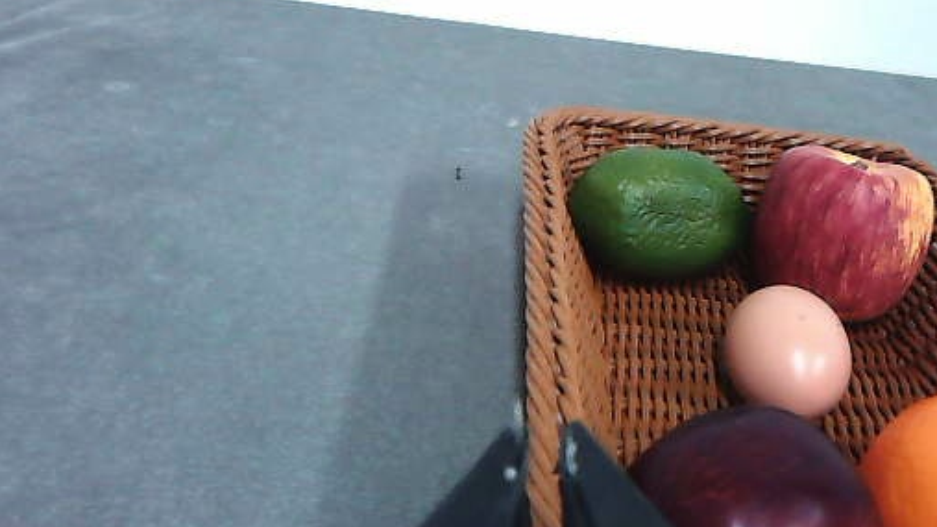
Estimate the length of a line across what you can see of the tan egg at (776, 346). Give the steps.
Actual size ~ 4.4 cm
Edge pixels: (726, 334), (853, 366)
Size in pixels = sqrt((853 - 726)**2 + (366 - 334)**2) = 131 px
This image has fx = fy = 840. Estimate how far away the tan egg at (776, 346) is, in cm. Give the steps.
Distance = focal length * actual size / size in pixels = 840 * 4.4 / 131 = 28.2 cm
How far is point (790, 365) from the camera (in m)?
0.285
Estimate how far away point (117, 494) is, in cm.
25.1
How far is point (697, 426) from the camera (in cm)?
21.8
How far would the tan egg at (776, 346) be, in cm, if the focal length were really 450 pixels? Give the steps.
Distance = focal length * actual size / size in pixels = 450 * 4.4 / 131 = 15.1 cm
